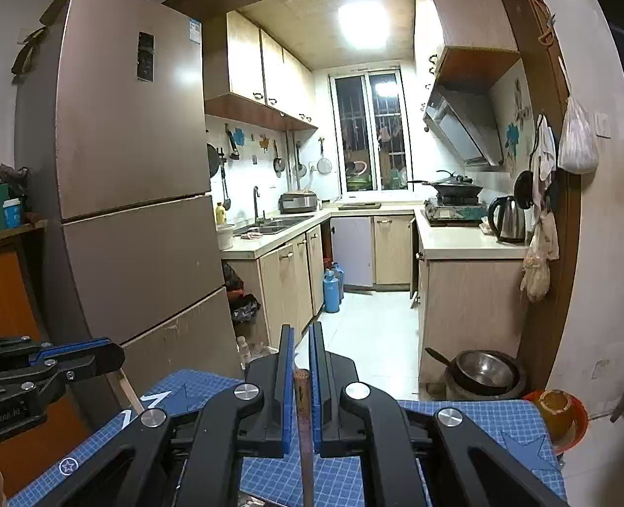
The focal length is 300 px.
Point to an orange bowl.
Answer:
[581, 419]

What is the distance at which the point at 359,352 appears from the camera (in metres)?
1.927

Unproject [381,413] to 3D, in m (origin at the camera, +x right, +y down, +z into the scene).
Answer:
(0.019, 0.043, 0.072)

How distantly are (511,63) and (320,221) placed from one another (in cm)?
189.8

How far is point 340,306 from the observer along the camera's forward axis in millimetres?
2667

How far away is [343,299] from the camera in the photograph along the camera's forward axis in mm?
2822

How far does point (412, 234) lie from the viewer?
102.16 inches

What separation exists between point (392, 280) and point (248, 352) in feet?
5.638

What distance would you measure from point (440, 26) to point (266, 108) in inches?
53.70

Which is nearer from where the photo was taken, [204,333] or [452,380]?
[204,333]

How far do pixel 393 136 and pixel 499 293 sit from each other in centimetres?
235.6

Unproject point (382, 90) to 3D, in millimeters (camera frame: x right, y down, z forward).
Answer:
(775, -1760, 2889)

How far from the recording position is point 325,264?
2.809 m

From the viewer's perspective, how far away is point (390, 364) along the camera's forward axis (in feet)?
5.762

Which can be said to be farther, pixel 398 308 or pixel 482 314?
pixel 398 308

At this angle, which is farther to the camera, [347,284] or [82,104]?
[347,284]

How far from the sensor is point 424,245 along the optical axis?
4.198 feet

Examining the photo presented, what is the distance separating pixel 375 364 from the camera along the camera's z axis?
5.800 ft
